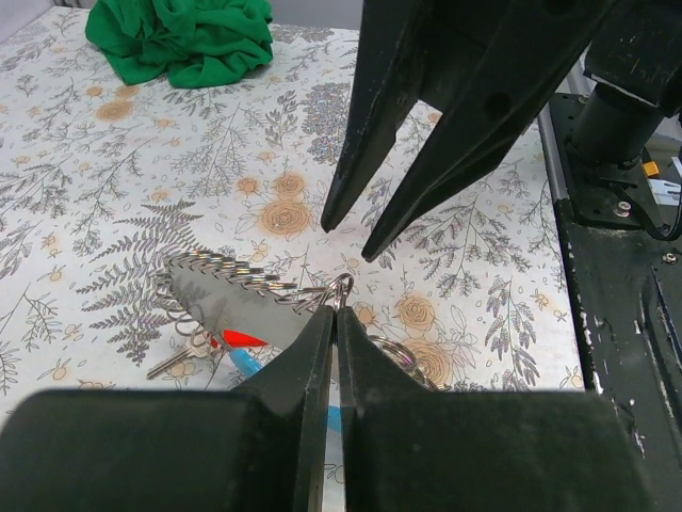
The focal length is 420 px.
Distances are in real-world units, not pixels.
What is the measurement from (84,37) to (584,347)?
0.705m

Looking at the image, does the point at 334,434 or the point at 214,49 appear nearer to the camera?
the point at 334,434

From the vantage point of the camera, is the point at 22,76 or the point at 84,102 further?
the point at 22,76

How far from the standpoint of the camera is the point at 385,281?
0.321 m

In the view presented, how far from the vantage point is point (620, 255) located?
0.333m

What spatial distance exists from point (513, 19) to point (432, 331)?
0.218 meters

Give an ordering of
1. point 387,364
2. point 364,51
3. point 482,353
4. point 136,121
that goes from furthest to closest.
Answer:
1. point 136,121
2. point 482,353
3. point 364,51
4. point 387,364

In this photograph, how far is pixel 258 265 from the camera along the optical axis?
0.331 meters

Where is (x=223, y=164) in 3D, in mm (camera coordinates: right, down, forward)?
(-118, -94, 405)

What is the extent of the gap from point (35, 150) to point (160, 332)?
0.905 feet

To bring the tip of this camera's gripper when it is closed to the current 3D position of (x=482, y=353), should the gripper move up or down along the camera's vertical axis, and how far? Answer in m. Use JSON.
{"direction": "down", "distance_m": 0.045}

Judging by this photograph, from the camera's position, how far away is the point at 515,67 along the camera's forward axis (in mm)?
119

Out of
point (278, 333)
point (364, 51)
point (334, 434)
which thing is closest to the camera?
point (364, 51)

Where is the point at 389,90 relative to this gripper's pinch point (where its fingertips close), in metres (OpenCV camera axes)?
(0.020, -0.079, -0.004)

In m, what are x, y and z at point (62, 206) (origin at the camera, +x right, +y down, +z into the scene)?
(-0.254, -0.050, 0.370)

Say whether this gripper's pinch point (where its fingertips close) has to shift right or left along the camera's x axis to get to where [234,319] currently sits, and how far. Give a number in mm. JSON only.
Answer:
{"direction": "left", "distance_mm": 50}

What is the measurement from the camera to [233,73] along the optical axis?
489mm

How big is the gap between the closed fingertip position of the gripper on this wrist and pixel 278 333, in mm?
48

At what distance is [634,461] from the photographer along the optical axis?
0.032 m

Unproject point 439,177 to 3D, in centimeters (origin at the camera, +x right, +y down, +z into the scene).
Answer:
(3.4, -3.0, 14.8)

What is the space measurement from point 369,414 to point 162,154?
436mm

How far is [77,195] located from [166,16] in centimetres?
21.8

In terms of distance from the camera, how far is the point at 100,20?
514 millimetres

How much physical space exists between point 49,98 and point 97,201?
0.675 ft

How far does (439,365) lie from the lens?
27.9cm

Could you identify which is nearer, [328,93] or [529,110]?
[529,110]

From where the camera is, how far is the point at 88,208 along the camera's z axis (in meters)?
0.369
